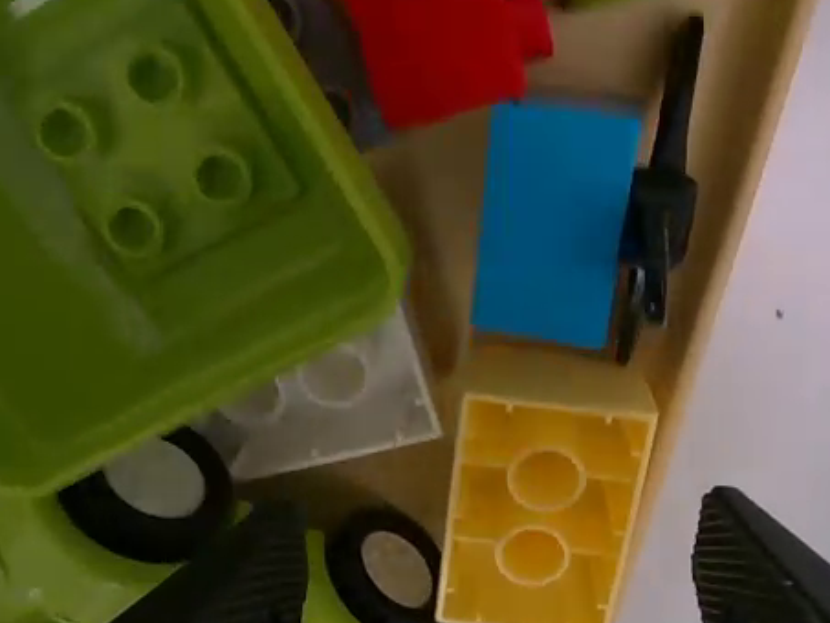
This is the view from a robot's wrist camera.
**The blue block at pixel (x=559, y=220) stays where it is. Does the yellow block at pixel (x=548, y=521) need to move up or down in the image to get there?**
Up.

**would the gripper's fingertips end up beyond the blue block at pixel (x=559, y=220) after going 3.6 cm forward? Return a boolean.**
True

